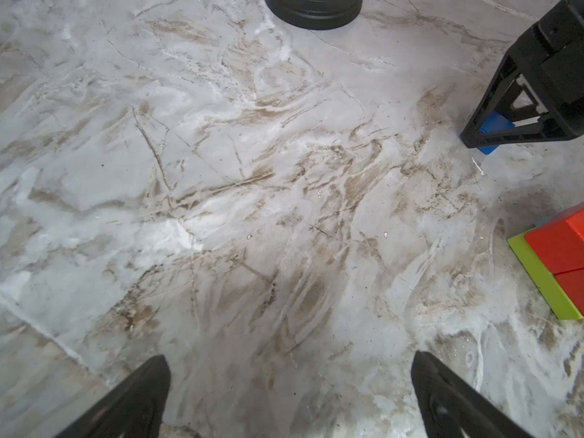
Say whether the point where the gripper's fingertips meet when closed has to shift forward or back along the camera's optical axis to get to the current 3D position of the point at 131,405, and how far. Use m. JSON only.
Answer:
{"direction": "back", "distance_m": 0.021}

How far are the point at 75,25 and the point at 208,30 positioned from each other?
0.436 ft

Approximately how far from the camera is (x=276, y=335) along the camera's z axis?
0.158m

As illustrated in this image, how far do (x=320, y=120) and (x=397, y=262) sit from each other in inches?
5.29

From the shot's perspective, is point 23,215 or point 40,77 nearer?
point 23,215

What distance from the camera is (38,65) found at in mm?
237

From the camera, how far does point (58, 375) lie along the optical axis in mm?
143

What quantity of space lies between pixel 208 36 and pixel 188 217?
7.68 inches

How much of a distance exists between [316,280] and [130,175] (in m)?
0.164

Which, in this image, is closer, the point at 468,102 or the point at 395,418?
the point at 395,418

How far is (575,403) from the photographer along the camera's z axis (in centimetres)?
15.1

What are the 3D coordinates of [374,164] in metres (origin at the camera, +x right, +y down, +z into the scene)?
(0.071, -0.043, 0.215)

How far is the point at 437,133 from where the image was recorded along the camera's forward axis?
23.2 cm

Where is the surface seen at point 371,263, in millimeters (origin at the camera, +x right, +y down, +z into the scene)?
(58, 31, 180)

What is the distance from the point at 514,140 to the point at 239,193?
21.1cm

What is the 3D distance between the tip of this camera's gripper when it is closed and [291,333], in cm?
6.9

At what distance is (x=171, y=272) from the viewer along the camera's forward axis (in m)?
0.170

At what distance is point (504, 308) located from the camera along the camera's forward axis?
0.172 m

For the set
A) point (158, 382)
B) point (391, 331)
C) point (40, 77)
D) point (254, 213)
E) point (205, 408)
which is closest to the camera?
point (158, 382)

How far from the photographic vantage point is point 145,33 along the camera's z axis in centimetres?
26.3

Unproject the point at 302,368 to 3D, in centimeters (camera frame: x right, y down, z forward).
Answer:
(0.7, 8.8, 15.1)

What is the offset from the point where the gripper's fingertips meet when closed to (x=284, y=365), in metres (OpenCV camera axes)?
(-0.004, 0.031, 0.060)

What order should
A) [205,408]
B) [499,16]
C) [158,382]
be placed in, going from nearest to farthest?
[158,382] < [205,408] < [499,16]

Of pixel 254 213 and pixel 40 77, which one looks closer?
pixel 254 213

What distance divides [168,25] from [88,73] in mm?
92

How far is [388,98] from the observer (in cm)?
24.6

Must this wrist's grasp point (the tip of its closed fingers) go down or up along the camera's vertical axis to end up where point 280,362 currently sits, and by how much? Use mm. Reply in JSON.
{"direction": "down", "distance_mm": 30}
